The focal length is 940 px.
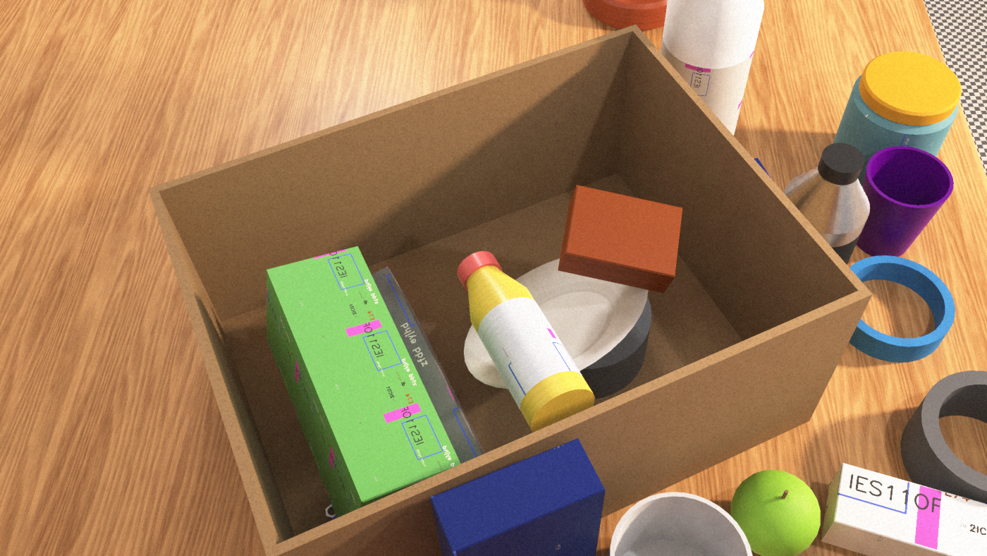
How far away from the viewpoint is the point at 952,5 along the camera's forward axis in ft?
8.01

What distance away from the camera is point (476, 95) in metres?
0.74

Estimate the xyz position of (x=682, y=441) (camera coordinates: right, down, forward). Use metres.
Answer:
(0.130, 0.112, 0.646)

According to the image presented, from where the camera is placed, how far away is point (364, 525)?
1.731 ft

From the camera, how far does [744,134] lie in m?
0.92

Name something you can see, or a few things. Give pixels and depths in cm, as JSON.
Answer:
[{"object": "bottle", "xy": [522, 344], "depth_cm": 60.4}, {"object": "cup", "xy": [903, 185], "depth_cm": 81.8}]

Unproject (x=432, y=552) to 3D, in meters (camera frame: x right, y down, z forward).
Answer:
(-0.039, 0.175, 0.600)

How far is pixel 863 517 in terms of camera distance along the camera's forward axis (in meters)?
0.65

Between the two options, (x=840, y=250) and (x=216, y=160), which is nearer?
(x=840, y=250)

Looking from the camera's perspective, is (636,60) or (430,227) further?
(430,227)

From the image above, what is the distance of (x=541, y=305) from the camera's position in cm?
73.6

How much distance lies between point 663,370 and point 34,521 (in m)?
0.50

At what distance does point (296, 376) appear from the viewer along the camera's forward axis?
61.8cm

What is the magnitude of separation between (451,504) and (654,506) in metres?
0.17

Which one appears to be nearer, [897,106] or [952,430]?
[952,430]

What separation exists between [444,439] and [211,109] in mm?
547

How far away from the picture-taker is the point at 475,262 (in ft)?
2.17

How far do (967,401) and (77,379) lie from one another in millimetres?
709
